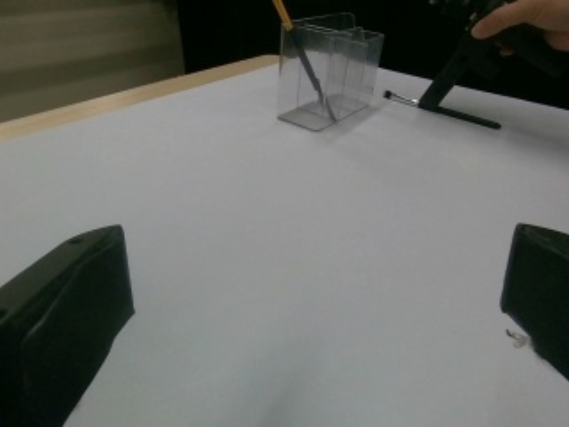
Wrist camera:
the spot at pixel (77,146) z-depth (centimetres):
35
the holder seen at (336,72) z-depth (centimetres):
40
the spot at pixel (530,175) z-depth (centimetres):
37
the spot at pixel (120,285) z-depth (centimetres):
8
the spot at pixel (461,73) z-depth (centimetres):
45
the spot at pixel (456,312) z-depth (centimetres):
22
